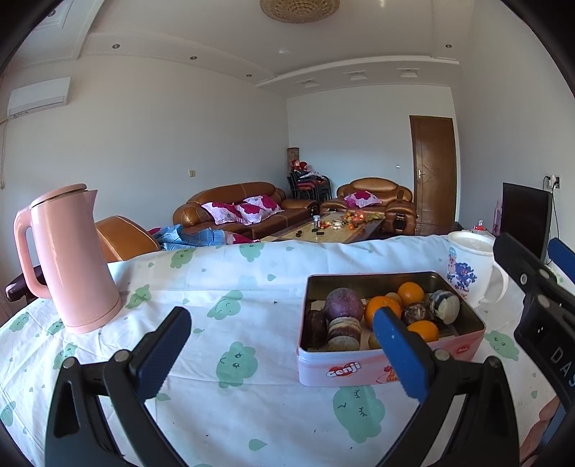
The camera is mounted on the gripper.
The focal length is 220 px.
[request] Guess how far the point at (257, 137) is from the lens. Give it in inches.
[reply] I'd estimate 145.9in.
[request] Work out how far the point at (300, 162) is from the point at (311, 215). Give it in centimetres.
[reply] Estimated: 165.7cm.
